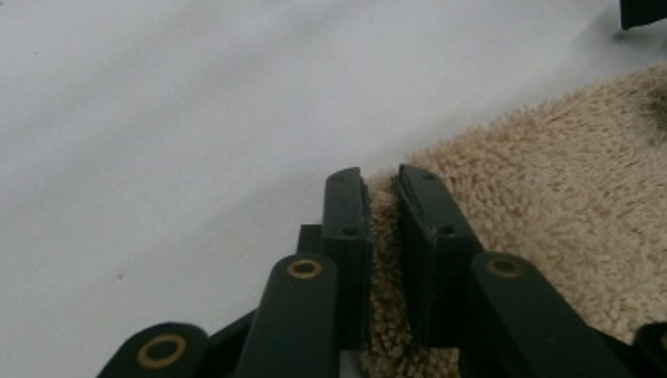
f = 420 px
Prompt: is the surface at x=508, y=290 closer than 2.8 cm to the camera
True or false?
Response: false

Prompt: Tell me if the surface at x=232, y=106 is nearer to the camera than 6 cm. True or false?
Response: false

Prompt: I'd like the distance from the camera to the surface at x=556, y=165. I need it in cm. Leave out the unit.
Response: 10.7

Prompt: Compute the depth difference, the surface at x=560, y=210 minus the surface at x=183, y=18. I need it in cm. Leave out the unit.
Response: -3.1

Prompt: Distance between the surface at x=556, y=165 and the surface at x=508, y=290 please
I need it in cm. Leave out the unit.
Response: 6.0

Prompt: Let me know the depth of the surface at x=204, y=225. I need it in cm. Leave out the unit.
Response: 10.8

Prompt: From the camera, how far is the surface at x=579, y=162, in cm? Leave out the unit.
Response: 10.9

